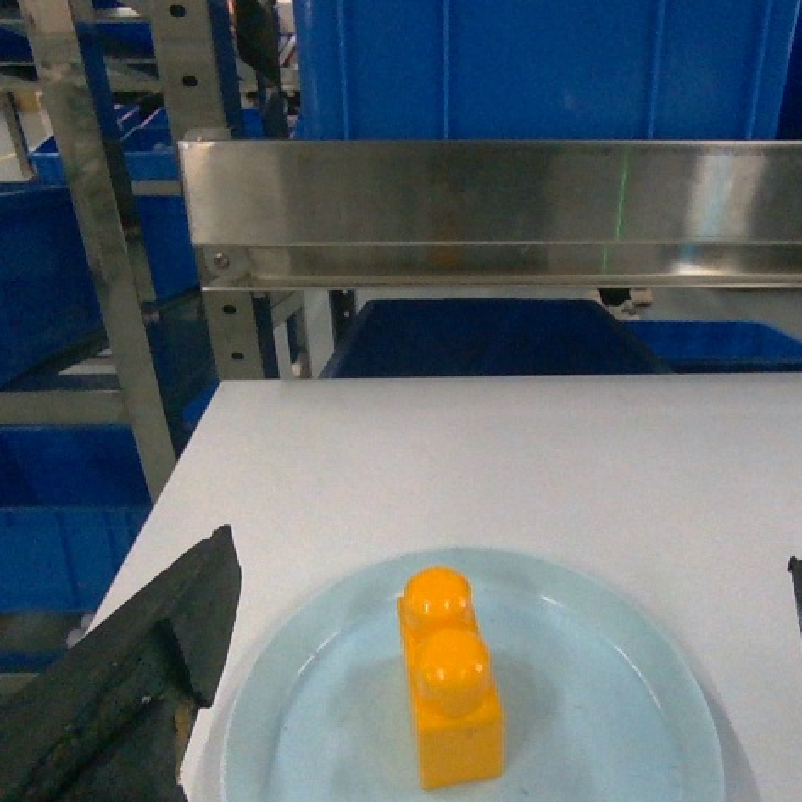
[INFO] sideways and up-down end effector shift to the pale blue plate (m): right by 0.052; down by 0.174
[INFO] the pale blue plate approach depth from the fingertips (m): 0.097
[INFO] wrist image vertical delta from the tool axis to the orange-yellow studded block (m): down by 0.138
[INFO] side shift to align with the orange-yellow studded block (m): left by 0.008
